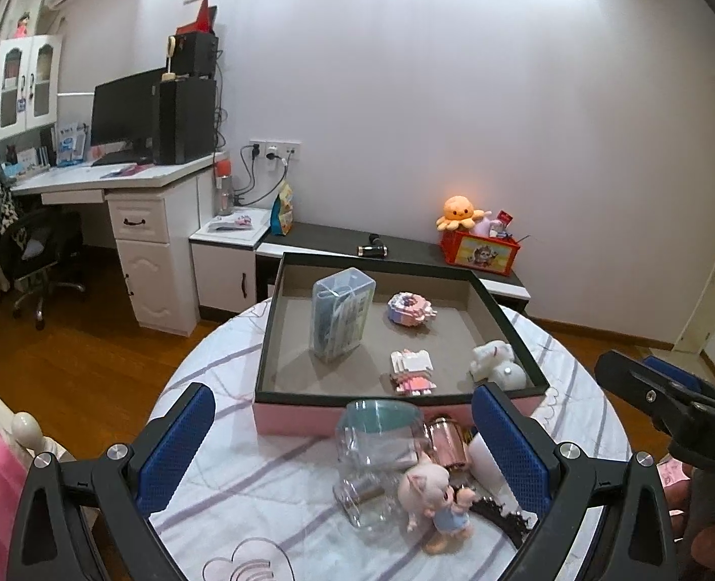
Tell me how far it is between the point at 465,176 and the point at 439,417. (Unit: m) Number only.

1.331

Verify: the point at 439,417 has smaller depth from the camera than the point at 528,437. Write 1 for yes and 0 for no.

0

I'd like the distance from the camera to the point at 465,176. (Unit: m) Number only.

1.328

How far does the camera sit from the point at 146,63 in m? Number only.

1.019

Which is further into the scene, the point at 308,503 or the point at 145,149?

point at 145,149

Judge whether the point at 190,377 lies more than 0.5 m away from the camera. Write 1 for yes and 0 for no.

0

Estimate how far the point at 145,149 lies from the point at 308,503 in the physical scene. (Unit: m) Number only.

1.628

